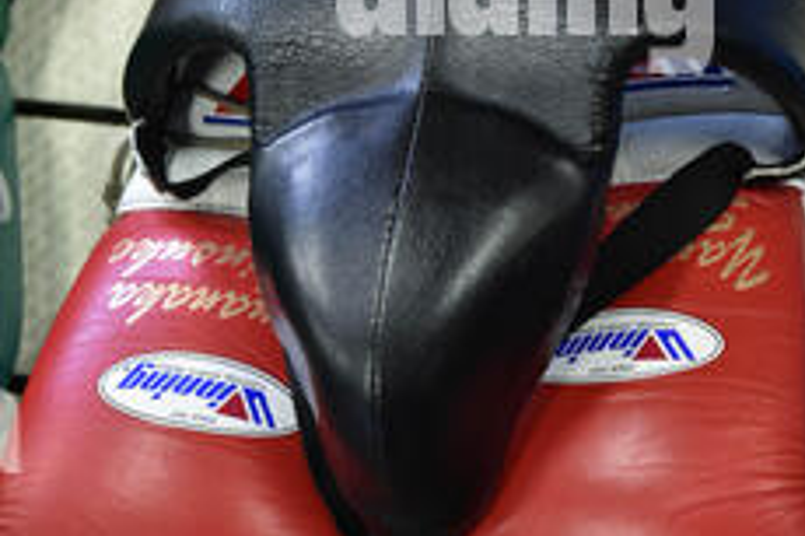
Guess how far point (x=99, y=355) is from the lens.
Roughly 1164 millimetres.

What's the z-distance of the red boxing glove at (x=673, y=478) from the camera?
Roughly 1102 millimetres.

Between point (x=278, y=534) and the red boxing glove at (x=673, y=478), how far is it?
Roughly 173 millimetres.

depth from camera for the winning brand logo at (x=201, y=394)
Roughly 1142 millimetres.

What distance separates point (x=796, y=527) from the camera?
Roughly 1101 millimetres.

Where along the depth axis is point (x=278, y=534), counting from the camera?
Roughly 1118 millimetres.

